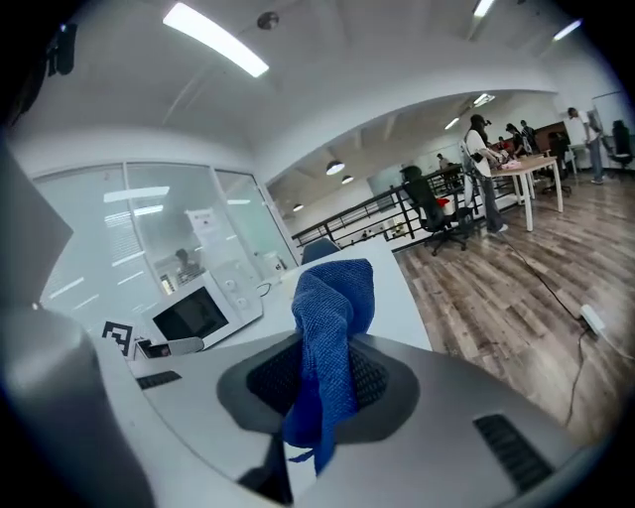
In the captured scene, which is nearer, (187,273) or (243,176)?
(187,273)

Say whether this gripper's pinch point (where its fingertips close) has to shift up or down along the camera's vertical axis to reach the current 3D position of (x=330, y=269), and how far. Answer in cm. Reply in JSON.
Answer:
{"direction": "up", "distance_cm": 4.3}

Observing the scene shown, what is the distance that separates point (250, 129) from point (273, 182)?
3.645ft

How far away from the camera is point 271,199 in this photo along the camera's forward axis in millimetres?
2465

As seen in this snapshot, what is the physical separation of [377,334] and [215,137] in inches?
111.45

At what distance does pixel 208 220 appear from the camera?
1.374 m

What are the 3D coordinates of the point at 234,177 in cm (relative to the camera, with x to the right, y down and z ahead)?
(-127.8, -116.5, 189.2)

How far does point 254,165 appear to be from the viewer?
228.1 cm

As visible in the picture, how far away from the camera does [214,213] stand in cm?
146.3

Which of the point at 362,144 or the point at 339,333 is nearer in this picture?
the point at 339,333

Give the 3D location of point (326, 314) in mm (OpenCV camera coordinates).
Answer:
(4, 38, 94)

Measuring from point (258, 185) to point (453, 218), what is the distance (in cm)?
284.7

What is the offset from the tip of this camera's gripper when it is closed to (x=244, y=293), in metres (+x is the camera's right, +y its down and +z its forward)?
(-0.267, 0.080, 0.388)

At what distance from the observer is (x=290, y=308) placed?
1.671ft

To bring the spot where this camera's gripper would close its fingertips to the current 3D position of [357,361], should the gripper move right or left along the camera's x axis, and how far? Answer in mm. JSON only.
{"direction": "right", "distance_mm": 28}

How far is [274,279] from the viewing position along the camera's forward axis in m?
1.034

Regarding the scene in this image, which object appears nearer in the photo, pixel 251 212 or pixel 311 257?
pixel 311 257

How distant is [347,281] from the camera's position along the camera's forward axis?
0.107m

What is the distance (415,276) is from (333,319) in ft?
5.880

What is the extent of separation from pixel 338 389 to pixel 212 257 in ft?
5.477

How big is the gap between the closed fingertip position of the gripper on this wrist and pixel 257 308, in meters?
0.495

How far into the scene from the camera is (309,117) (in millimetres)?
1861

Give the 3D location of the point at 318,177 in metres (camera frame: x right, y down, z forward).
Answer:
(-0.060, -2.082, 3.697)

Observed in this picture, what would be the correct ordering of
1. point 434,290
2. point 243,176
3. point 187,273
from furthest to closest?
point 243,176 > point 434,290 > point 187,273

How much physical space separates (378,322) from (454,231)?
226.0cm

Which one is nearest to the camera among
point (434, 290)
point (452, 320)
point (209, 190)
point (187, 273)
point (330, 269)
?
point (330, 269)

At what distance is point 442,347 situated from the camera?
2.306ft
